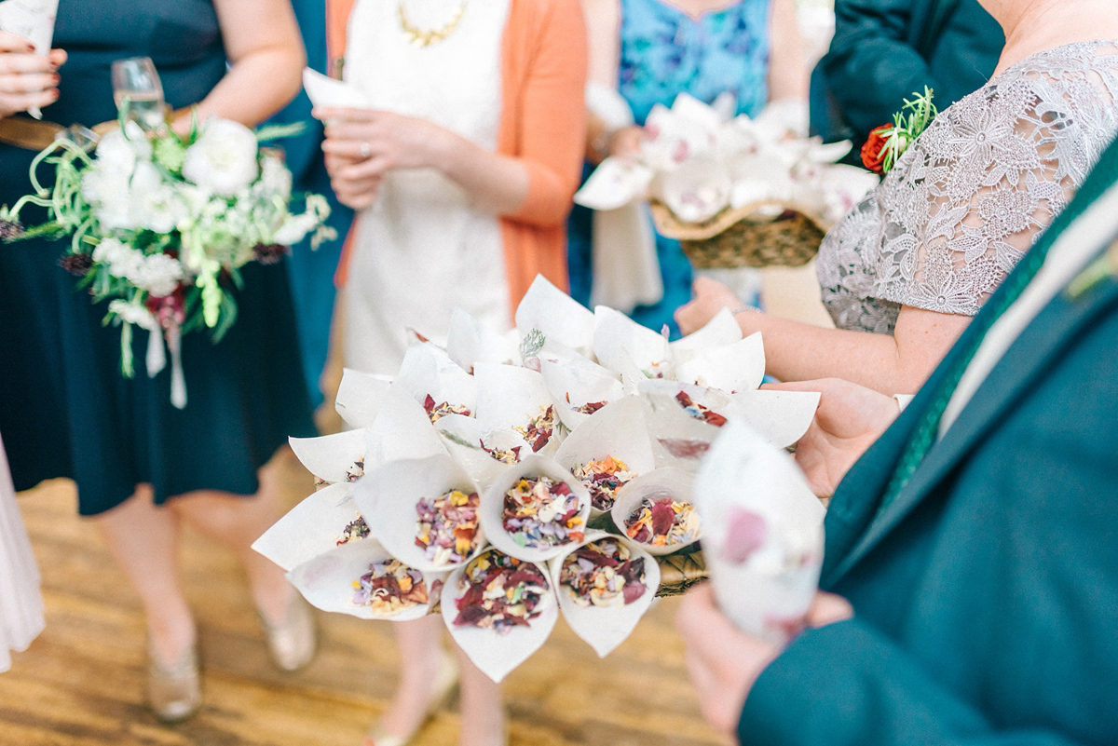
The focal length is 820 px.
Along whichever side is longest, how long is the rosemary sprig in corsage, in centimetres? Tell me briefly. Probably 10.4cm.
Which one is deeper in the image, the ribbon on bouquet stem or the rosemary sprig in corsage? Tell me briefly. The ribbon on bouquet stem, I'd say.
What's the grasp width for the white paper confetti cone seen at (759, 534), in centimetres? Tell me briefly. Around 7.0cm, I'd say.
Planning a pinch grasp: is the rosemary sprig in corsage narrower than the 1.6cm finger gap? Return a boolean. False
